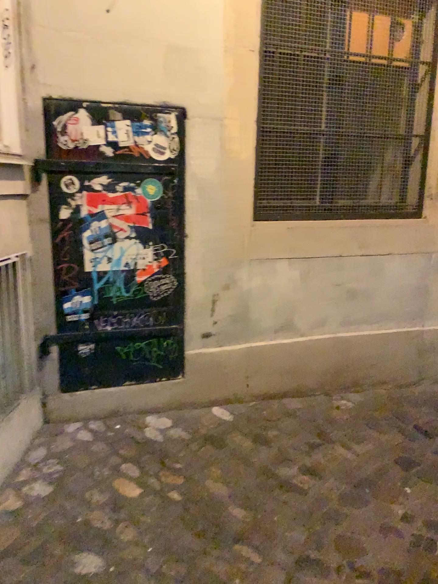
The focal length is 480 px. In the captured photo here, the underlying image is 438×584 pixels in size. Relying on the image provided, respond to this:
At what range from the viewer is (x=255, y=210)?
7.93 ft

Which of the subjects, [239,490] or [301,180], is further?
[301,180]

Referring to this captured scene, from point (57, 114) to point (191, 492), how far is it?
158cm

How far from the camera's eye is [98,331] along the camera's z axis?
2.19 metres

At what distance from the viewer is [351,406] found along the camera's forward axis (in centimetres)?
253

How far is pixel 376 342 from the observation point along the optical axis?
2.72 meters

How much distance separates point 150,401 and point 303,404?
0.79m

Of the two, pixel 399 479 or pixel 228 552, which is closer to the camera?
pixel 228 552

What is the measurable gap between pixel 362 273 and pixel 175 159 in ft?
3.89

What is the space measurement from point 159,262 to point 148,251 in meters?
0.08

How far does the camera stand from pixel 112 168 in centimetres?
206

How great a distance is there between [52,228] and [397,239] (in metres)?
1.77

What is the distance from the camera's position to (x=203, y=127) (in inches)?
85.3

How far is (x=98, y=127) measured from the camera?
2014mm

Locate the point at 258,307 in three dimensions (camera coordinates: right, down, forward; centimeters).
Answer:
(20, 11, 244)

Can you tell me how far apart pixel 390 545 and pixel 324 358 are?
44.6 inches

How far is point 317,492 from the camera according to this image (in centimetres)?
185

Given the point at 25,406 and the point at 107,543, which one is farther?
the point at 25,406

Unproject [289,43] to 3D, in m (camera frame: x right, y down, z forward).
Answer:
(0.34, -1.16, 2.31)

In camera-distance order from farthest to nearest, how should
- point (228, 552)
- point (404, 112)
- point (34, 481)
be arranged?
1. point (404, 112)
2. point (34, 481)
3. point (228, 552)

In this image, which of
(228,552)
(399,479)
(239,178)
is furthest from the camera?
(239,178)

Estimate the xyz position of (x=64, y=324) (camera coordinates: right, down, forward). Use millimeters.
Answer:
(-683, 170, 2141)

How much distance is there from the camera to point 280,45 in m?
2.28
